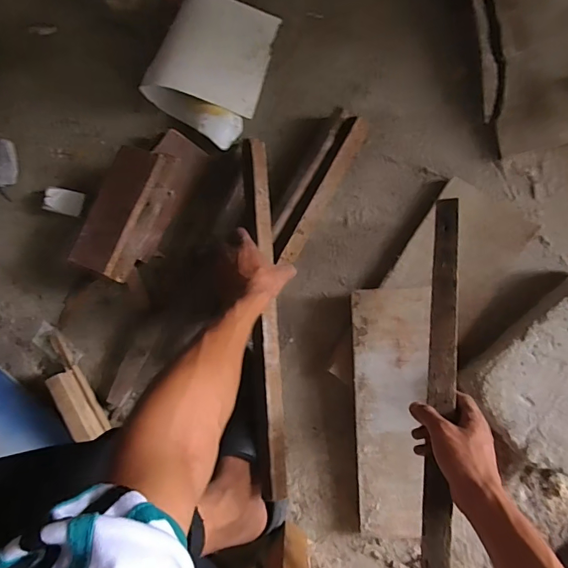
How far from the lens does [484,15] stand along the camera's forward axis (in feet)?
2.068

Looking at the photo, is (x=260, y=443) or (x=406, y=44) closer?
(x=260, y=443)

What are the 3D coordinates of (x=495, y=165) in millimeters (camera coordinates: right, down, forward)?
(323, -180, 652)

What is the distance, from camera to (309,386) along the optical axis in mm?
646

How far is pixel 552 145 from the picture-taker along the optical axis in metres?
0.635

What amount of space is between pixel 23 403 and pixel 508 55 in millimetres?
906

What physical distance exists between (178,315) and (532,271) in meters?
0.548

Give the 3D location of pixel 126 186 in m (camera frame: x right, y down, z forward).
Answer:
(-0.232, -0.143, 0.610)

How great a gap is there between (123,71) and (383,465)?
2.497 ft

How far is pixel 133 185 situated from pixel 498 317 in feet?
1.876

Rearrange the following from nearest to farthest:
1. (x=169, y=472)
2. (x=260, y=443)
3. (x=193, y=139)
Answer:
(x=169, y=472) < (x=260, y=443) < (x=193, y=139)

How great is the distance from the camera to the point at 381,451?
60.4 cm

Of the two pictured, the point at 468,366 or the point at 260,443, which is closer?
the point at 260,443

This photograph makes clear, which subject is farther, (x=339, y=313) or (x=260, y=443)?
(x=339, y=313)

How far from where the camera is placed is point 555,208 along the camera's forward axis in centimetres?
64.4

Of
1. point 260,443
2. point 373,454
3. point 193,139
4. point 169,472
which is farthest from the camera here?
point 193,139

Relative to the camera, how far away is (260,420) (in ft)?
1.790

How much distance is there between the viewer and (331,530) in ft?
2.058

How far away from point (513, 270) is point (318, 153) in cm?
33.7

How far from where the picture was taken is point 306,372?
2.128 ft

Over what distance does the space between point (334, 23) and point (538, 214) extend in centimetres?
44.6

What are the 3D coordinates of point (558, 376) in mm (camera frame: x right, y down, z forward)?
(359, 121, 557)

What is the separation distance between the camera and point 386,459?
0.604 meters
